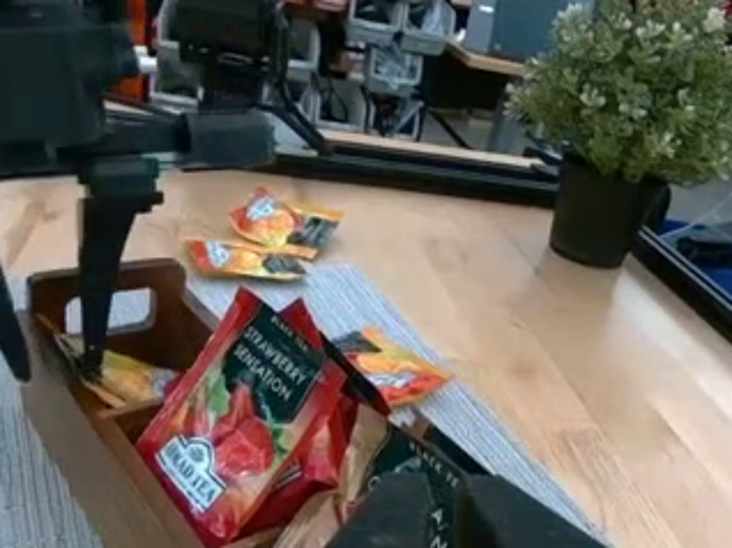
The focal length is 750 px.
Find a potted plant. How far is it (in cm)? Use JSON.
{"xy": [643, 90], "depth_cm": 51.3}
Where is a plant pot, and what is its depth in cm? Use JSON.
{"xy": [606, 206], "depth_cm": 58.7}
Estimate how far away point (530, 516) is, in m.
0.086
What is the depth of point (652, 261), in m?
0.643
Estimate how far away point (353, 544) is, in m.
0.078
